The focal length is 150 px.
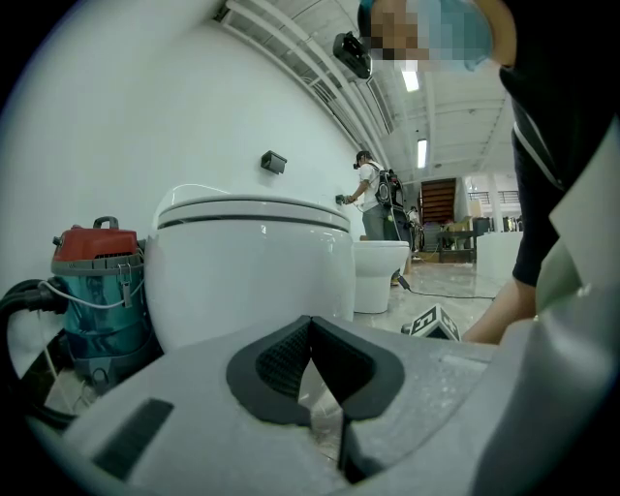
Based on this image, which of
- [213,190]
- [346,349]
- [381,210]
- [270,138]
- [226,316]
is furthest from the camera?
[381,210]

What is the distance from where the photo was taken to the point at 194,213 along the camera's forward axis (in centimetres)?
12.1

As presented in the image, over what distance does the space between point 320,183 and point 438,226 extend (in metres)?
4.81

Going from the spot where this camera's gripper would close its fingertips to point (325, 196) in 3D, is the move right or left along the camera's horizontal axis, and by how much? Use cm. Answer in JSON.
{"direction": "right", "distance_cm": 16.0}

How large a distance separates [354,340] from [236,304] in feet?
0.37

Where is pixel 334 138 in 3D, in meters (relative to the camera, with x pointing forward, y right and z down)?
(2.013, 0.377, -1.728)

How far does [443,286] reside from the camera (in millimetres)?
1232

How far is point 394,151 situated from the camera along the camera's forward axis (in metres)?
3.19

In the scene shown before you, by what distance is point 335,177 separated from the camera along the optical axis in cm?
194.9

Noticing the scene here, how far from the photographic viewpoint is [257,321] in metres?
0.13

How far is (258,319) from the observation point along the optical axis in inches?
5.19

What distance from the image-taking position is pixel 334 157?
1952 mm

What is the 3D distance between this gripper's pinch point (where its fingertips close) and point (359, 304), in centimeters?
86.2

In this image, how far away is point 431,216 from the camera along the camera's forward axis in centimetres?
444.7

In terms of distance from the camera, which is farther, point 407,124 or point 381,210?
point 407,124

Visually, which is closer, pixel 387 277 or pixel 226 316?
pixel 226 316

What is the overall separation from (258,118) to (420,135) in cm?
361.1

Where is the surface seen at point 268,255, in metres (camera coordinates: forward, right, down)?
(0.133, -0.039, 0.009)

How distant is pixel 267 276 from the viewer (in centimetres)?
13.4

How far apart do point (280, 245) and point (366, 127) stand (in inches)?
125.03

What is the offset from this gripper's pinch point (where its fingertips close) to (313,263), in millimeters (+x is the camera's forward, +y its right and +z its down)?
(40, -6, -35)

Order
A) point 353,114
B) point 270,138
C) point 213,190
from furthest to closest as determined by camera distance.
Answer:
1. point 353,114
2. point 270,138
3. point 213,190

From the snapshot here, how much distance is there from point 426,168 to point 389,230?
400.3cm

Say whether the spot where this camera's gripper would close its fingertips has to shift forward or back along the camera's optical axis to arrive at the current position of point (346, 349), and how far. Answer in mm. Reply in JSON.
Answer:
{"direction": "back", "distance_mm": 40}

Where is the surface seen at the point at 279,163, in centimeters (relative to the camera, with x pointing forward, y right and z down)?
(102.0, -24.1, -63.5)

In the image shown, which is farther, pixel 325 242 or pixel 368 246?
pixel 368 246

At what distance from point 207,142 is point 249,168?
327 millimetres
